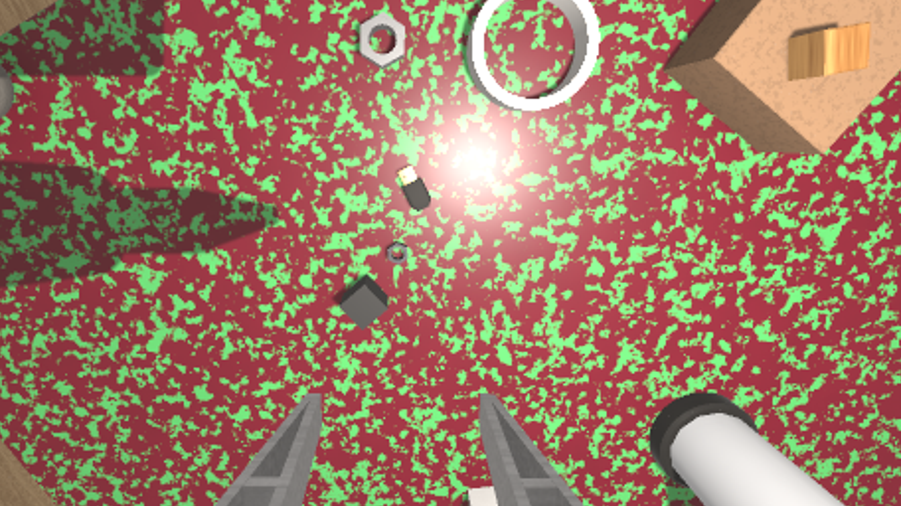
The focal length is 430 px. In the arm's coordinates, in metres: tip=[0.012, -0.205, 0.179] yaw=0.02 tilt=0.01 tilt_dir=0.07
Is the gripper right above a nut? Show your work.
Nut: at (392, 248)
Where the gripper would land: (397, 209)
Offset right in the picture ≈ -0.004 m
Offset up in the picture ≈ -0.031 m
Picture right, in the arm's axes = (cos(yaw), sin(yaw)) = (cos(0.02), sin(0.02)) = (1.000, 0.020)
Picture up, in the arm's axes = (-sin(yaw), cos(yaw)) = (-0.020, 1.000)
Move = offset right × picture right + offset up × picture up = -0.004 × (1.000, 0.020) + (-0.031) × (-0.020, 1.000) = (-0.003, -0.031) m
New position = tip + move = (0.012, -0.205) + (-0.003, -0.031) = (0.009, -0.236) m
Length of the move = √((-0.003)² + (-0.031)²) = 0.031 m
Lined up (within 0.02 m)? 0.031 ≥ 0.02, so no
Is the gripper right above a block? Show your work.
Block: at (364, 301)
Where the gripper would land: (397, 209)
Offset right in the picture ≈ -0.025 m
Offset up in the picture ≈ -0.070 m
Picture right, in the arm's axes = (cos(yaw), sin(yaw)) = (cos(0.02), sin(0.02)) = (1.000, 0.020)
Picture up, in the arm's axes = (-sin(yaw), cos(yaw)) = (-0.020, 1.000)
Move = offset right × picture right + offset up × picture up = -0.025 × (1.000, 0.020) + (-0.070) × (-0.020, 1.000) = (-0.024, -0.071) m
New position = tip + move = (0.012, -0.205) + (-0.024, -0.071) = (-0.012, -0.276) m
Length of the move = √((-0.024)² + (-0.071)²) = 0.075 m
Lined up (within 0.02 m)? 0.075 ≥ 0.02, so no
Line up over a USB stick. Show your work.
USB stick: at (413, 188)
Where the gripper would land: (397, 209)
Offset right in the picture ≈ 0.013 m
Offset up in the picture ≈ 0.019 m
Picture right, in the arm's axes = (cos(yaw), sin(yaw)) = (cos(0.02), sin(0.02)) = (1.000, 0.020)
Picture up, in the arm's axes = (-sin(yaw), cos(yaw)) = (-0.020, 1.000)
Move = offset right × picture right + offset up × picture up = 0.013 × (1.000, 0.020) + 0.019 × (-0.020, 1.000) = (0.013, 0.019) m
New position = tip + move = (0.012, -0.205) + (0.013, 0.019) = (0.025, -0.186) m
Length of the move = √(0.013² + 0.019²) = 0.023 m
Lined up already (within 0.02 m)? 0.023 ≥ 0.02, so no
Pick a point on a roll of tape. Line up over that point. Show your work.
Roll of tape: at (572, 12)
Where the gripper would land: (397, 209)
Offset right in the picture ≈ 0.127 m
Offset up in the picture ≈ 0.149 m
Picture right, in the arm's axes = (cos(yaw), sin(yaw)) = (cos(0.02), sin(0.02)) = (1.000, 0.020)
Picture up, in the arm's axes = (-sin(yaw), cos(yaw)) = (-0.020, 1.000)
Move = offset right × picture right + offset up × picture up = 0.127 × (1.000, 0.020) + 0.149 × (-0.020, 1.000) = (0.124, 0.152) m
New position = tip + move = (0.012, -0.205) + (0.124, 0.152) = (0.136, -0.053) m
Length of the move = √(0.124² + 0.152²) = 0.196 m
Lined up already (within 0.02 m)? 0.196 ≥ 0.02, so no
